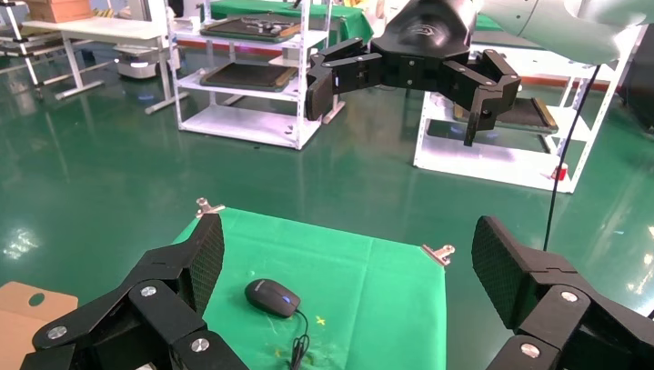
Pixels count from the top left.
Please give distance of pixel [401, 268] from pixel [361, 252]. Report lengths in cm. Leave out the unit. 9.4
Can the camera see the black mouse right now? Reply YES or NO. YES
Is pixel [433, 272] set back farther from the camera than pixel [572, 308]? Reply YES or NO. YES
